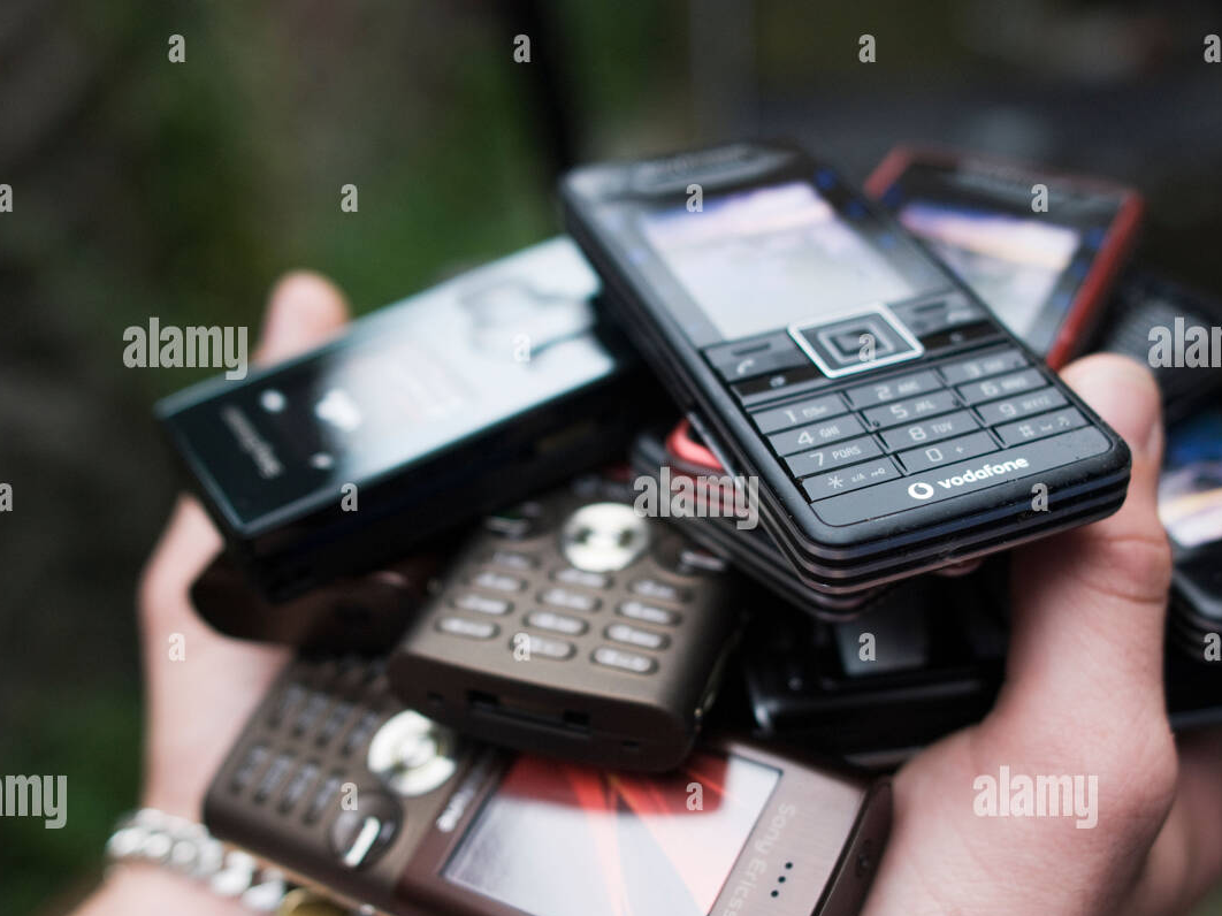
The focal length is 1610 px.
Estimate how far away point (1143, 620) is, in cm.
21.2
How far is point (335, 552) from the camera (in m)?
0.235
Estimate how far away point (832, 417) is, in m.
0.210
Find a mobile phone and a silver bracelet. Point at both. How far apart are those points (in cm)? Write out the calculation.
Mobile phone: pixel (557, 845), depth ≈ 22.3 cm
Silver bracelet: pixel (242, 886), depth ≈ 27.4 cm
Gap across the image ≈ 6.1 cm
Depth gap = 27.4 − 22.3 = 5.1 cm
Straight-line distance = √(gap across the image² + depth gap²) = √(6.1² + 5.1²) = 8.0 cm
